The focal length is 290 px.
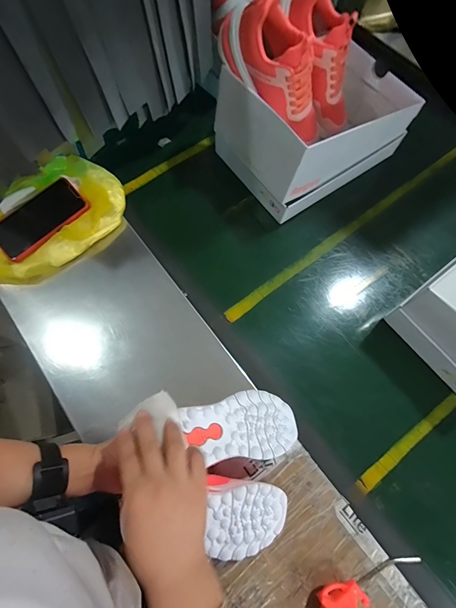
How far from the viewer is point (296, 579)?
368 millimetres

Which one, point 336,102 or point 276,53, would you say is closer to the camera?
point 276,53

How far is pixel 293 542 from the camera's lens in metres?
0.384

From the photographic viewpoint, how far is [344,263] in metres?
0.587

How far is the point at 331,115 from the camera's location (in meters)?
0.639

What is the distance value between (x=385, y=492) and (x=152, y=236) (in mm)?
695

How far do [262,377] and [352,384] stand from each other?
0.505 ft

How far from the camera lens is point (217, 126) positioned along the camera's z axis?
62.1cm

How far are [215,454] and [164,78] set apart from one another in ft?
2.095

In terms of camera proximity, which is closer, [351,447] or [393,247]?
[351,447]

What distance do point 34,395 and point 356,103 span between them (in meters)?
1.219

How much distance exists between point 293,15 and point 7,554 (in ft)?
2.489

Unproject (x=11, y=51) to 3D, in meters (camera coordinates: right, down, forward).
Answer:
(-0.300, -0.344, 0.431)

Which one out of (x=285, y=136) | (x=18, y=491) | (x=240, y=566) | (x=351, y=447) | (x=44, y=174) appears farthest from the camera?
(x=44, y=174)

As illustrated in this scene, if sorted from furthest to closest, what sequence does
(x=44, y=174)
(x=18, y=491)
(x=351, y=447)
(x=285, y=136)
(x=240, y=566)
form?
(x=44, y=174), (x=285, y=136), (x=351, y=447), (x=240, y=566), (x=18, y=491)

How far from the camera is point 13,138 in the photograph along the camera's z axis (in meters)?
0.525

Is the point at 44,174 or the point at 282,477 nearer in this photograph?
the point at 282,477

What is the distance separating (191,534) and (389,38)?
115.4 cm

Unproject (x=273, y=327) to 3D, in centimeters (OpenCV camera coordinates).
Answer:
(8.3, 4.8, 53.6)

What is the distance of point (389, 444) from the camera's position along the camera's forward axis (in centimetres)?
46.5

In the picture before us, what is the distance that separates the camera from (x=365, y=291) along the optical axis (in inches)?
22.28

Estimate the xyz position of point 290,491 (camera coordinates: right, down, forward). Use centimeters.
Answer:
(9.1, 27.6, 40.6)

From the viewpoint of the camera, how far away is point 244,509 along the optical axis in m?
0.342
